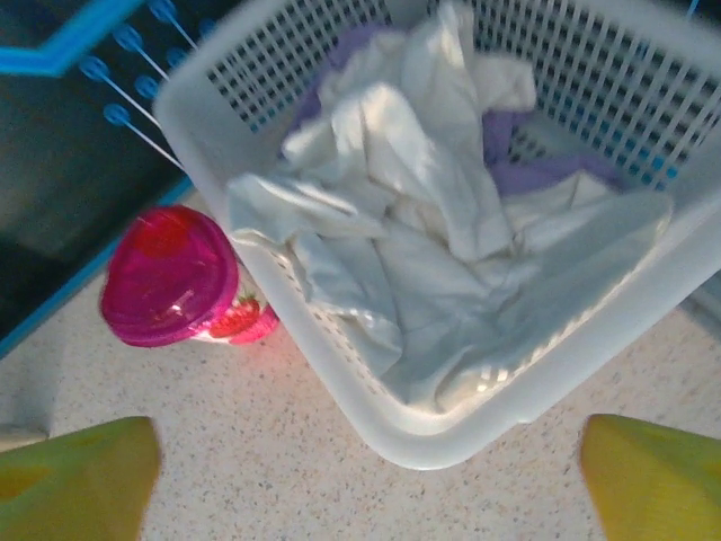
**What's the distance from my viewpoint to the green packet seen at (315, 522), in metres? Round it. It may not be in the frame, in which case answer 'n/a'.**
n/a

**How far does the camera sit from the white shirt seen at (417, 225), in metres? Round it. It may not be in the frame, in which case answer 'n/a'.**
0.29m

